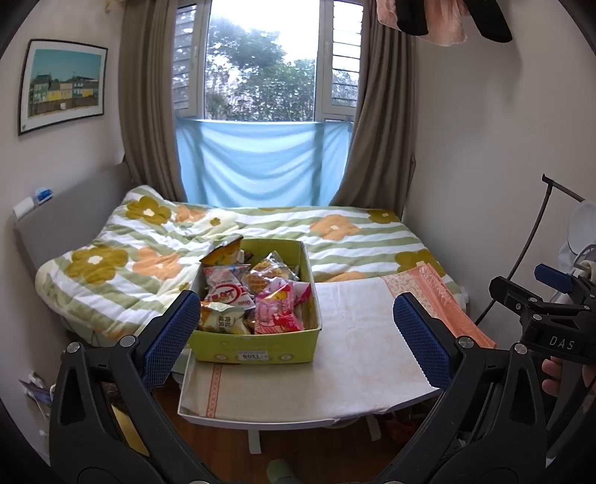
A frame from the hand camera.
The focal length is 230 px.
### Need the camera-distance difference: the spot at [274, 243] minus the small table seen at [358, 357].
In this image, the spot at [274, 243] is behind the small table seen at [358, 357] by roughly 19.9 centimeters.

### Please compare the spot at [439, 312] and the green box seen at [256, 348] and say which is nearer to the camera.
Between the spot at [439, 312] and the green box seen at [256, 348], the one more in the foreground is the green box seen at [256, 348].

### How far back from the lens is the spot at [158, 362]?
In camera coordinates, the spot at [158, 362] has a depth of 6.6 centimeters.

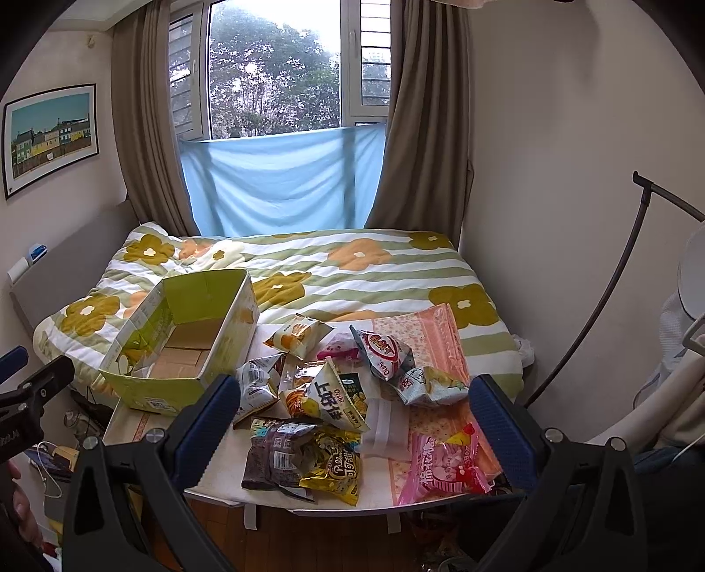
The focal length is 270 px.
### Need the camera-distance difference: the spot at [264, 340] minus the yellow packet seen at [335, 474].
In this image, the spot at [264, 340] is behind the yellow packet seen at [335, 474] by roughly 25.3 centimeters.

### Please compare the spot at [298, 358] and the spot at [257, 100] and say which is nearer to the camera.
Between the spot at [298, 358] and the spot at [257, 100], the one more in the foreground is the spot at [298, 358].

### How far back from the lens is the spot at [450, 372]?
In camera coordinates, the spot at [450, 372] has a depth of 45.4 centimeters.

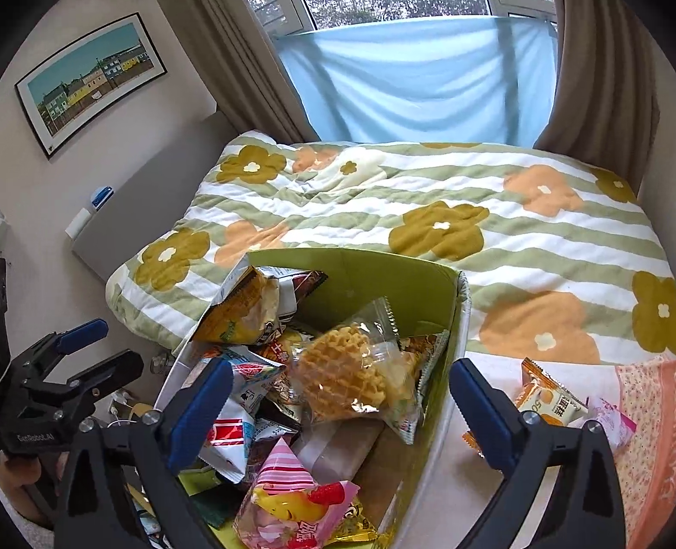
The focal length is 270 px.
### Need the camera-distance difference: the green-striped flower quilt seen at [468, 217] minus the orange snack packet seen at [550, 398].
In this image, the green-striped flower quilt seen at [468, 217] is behind the orange snack packet seen at [550, 398] by roughly 47.9 centimeters.

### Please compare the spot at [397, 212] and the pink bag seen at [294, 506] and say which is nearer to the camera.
Between the spot at [397, 212] and the pink bag seen at [294, 506], the one more in the foreground is the pink bag seen at [294, 506].

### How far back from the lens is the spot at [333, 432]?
In camera coordinates, the spot at [333, 432] has a depth of 21.7 centimeters.

